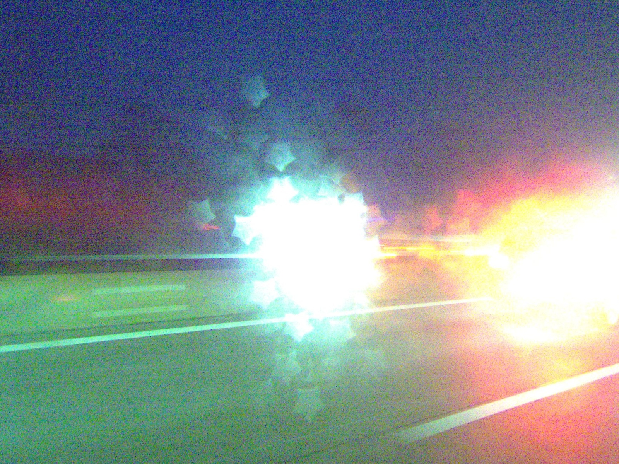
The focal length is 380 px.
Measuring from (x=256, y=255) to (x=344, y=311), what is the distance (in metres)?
3.91

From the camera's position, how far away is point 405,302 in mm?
8104

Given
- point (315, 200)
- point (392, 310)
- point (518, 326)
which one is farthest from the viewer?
point (315, 200)

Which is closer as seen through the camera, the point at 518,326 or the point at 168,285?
the point at 518,326

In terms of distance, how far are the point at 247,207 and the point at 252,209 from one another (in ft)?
2.74

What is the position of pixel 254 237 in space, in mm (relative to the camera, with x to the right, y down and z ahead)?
(-8107, 763, 57020)

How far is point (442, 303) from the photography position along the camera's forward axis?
5.65 m

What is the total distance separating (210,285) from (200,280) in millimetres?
228

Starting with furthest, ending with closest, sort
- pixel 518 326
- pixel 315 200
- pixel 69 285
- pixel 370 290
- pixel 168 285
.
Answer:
pixel 315 200
pixel 370 290
pixel 168 285
pixel 69 285
pixel 518 326

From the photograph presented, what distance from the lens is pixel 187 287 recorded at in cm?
684

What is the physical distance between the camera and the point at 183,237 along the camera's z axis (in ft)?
132

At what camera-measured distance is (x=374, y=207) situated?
2450 cm

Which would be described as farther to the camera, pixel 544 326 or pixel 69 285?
pixel 69 285

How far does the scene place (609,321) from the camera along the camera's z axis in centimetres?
640

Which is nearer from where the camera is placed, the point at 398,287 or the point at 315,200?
the point at 398,287

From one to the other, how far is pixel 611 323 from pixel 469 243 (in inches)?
128

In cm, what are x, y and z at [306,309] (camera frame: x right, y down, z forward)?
(-4, 145, 743)

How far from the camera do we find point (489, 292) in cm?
506

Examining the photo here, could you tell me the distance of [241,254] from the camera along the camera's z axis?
403 inches

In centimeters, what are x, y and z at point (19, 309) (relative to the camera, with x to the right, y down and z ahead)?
(-417, 107, 571)

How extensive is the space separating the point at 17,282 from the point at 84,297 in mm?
855

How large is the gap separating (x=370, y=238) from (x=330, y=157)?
152 feet

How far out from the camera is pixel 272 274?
7.59m
